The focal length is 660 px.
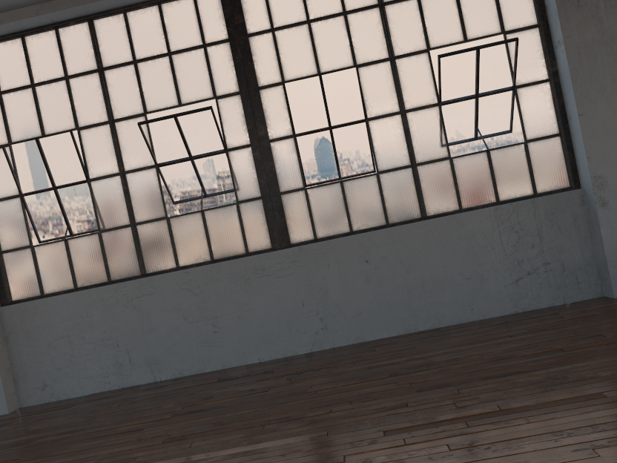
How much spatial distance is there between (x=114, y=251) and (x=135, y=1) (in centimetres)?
211

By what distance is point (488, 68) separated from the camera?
530cm

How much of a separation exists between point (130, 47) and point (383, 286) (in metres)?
2.95

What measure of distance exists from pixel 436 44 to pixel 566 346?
8.91 feet

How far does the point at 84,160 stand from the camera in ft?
18.4

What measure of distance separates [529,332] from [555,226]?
1180 millimetres

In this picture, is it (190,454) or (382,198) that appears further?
(382,198)

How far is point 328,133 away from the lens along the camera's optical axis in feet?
18.2

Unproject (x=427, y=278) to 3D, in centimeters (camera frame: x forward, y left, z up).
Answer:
(543, -98, -39)

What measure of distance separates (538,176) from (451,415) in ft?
9.57

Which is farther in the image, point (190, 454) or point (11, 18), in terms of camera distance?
point (11, 18)

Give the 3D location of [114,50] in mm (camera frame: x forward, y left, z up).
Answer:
(5585, 1655, 1547)

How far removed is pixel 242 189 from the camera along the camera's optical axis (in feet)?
18.2

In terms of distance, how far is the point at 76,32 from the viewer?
559 centimetres

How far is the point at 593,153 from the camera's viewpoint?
5195 mm

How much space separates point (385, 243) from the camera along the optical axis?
5440 mm

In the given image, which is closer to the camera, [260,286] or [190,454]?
[190,454]

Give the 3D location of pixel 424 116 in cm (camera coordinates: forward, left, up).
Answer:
(549, -96, 95)

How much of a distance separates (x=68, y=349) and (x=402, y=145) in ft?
10.9

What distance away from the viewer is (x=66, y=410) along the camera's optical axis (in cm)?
506

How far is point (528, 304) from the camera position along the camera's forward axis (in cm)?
540
